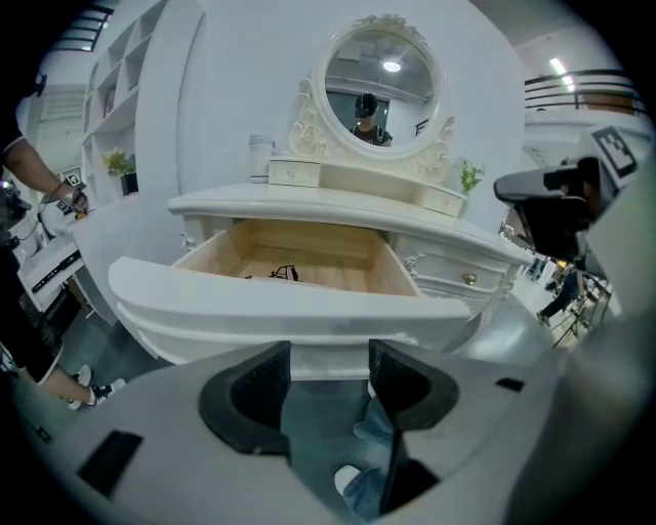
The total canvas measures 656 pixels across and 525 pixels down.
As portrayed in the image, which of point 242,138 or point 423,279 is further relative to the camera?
point 242,138

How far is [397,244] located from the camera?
0.930 ft

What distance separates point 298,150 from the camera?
0.507 m

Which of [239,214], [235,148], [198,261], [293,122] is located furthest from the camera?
[235,148]

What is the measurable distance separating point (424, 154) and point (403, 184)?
163 mm

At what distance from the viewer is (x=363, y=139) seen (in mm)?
502

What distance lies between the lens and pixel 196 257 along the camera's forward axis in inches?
7.42

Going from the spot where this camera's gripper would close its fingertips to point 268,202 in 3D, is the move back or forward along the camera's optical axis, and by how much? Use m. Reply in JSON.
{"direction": "forward", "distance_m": 0.114}

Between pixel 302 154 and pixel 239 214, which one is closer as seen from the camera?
pixel 239 214

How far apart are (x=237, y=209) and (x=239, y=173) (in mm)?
544

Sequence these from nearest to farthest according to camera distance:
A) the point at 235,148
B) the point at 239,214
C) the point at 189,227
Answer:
the point at 239,214, the point at 189,227, the point at 235,148

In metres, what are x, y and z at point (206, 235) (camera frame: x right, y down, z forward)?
(-0.267, -0.061, 0.281)

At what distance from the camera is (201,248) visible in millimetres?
199

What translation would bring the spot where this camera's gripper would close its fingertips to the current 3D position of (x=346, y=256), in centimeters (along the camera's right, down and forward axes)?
(3.4, -6.9, 25.7)

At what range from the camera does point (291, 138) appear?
0.483m

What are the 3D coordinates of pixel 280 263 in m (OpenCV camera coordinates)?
(-0.109, -0.001, 0.332)

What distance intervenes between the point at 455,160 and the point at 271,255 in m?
0.798

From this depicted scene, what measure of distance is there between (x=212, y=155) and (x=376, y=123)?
0.738 m

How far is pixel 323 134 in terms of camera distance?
478mm

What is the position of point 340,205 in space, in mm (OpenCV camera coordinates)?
(18, -94, 239)

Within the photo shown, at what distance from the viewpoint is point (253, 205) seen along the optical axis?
0.221 metres

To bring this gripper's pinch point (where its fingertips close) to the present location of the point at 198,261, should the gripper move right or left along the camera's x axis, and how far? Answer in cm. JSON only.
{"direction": "left", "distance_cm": 20.6}

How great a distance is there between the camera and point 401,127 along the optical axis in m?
0.465

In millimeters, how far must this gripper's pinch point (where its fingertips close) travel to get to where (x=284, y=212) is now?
196

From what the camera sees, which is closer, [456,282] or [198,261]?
[198,261]

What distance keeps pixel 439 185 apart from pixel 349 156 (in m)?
0.399

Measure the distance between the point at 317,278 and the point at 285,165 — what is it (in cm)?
39.0
